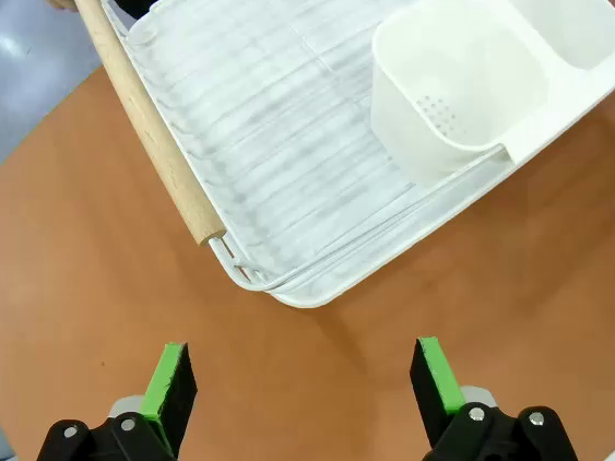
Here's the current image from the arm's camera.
Is the point at [252, 8] nearer to the point the photo was taken from than the point at [498, 227]?
no
Where in the image can you see a white dish rack?
[278, 116]
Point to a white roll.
not found
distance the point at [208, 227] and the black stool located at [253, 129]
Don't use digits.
not in frame
How far off is the point at [116, 239] from whoever took this picture? Don't use digits.
thirty-one centimetres
